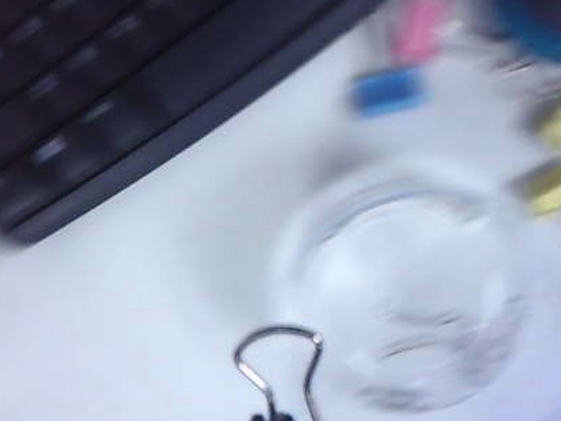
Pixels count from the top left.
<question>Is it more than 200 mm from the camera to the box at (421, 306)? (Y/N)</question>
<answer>Y</answer>
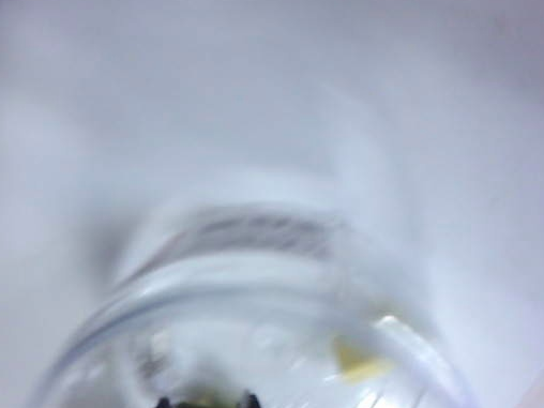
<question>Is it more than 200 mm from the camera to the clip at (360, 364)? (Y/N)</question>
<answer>N</answer>
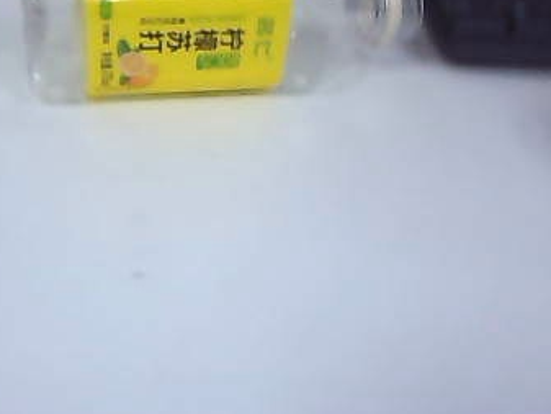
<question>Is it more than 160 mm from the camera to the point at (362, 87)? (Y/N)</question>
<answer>Y</answer>
